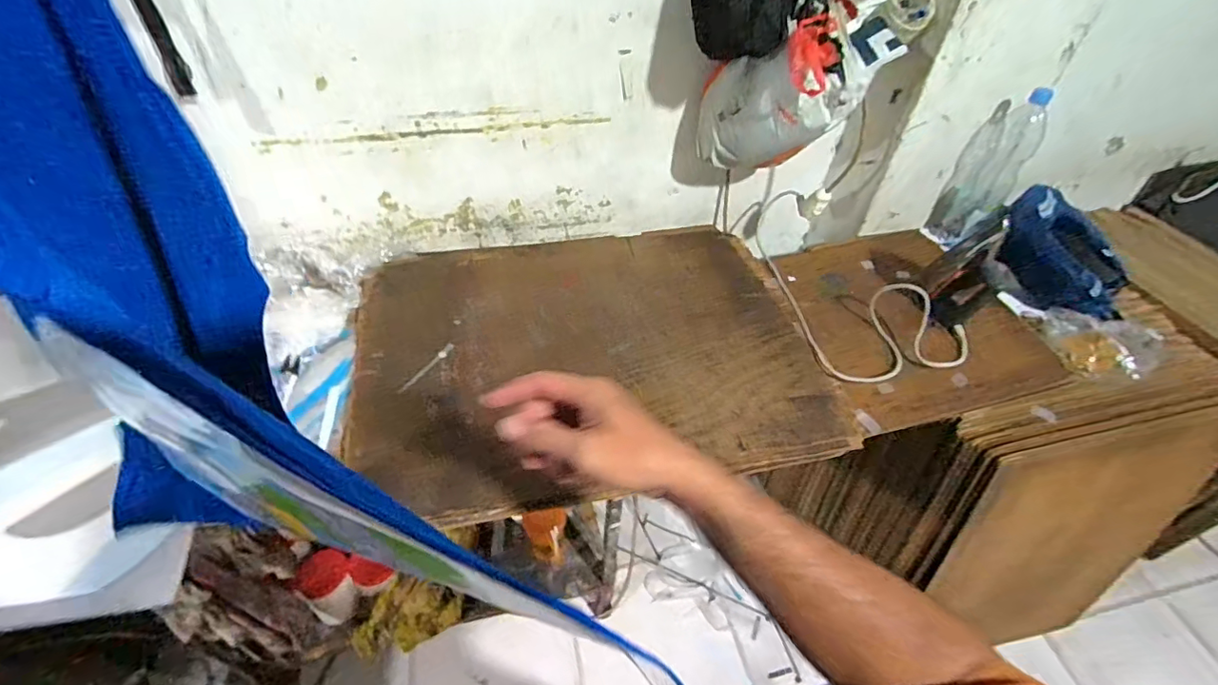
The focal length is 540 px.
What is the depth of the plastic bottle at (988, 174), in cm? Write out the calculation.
Endpoints: (1038, 86), (943, 243)
True size: about 38.5 cm
Apparent size = sqrt((1038 - 943)^2 + (243 - 86)^2) = 184 px
Distance from the camera = focal length * true size / apparent size = 540 * 38.5 / 184 = 113.0 cm
